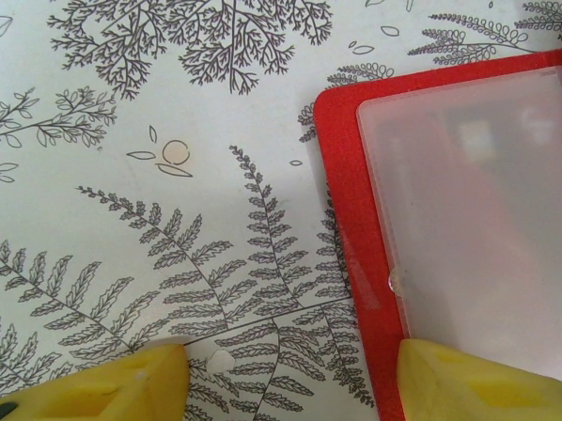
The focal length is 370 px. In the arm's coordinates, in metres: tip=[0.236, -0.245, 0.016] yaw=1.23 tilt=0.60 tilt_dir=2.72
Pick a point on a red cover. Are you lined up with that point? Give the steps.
Red cover: at (335, 105)
Going straight down, the gripper lands at: (292, 357)
Gap right in the picture ≈ 0.014 m
Gap up in the picture ≈ 0.066 m
Picture right, in the arm's axes = (cos(yaw), sin(yaw)) = (cos(1.23), sin(1.23)) = (0.334, 0.942)
Picture up, in the arm's axes = (-sin(yaw), cos(yaw)) = (-0.942, 0.334)
Move = gap right × picture right + gap up × picture up = 0.014 × (0.334, 0.942) + 0.066 × (-0.942, 0.334) = (-0.057, 0.035) m
Target = tip + move = (0.236, -0.245) + (-0.057, 0.035) = (0.179, -0.210) m
Distance to move = √((-0.057)² + 0.035²) = 0.067 m
Lined up (within 0.02 m)? 0.067 ≥ 0.02, so no
